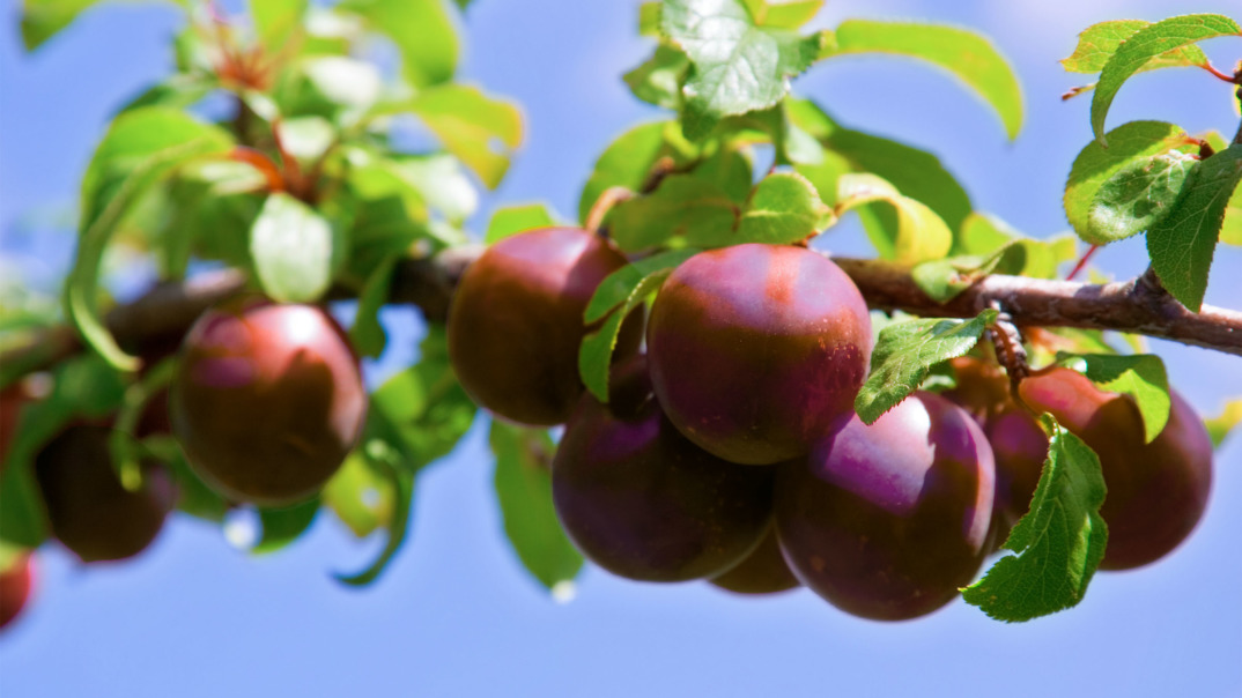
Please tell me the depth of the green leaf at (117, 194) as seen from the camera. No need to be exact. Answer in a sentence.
The green leaf at (117, 194) sits about 45 cm away.

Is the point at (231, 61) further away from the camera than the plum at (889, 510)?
yes

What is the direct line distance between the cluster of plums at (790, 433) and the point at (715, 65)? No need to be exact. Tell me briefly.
Best guess: 8 cm.

